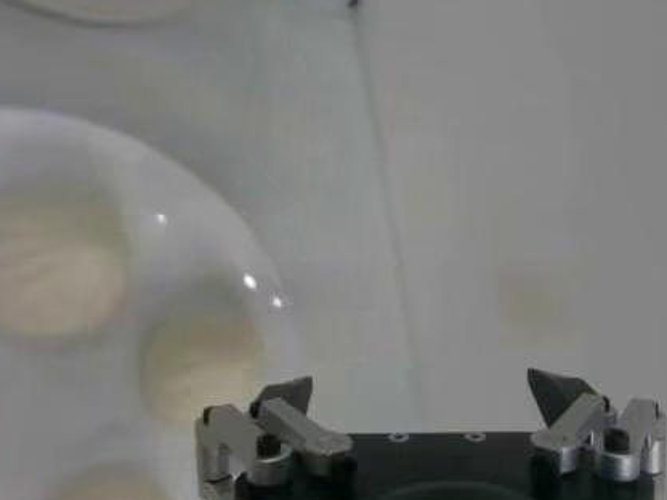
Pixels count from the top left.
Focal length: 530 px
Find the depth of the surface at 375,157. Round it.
Approximately 0.59 m.
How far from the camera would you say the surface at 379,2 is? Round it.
Approximately 0.60 m.
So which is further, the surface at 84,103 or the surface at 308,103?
The surface at 308,103.
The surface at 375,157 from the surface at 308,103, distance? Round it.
Approximately 0.11 m.
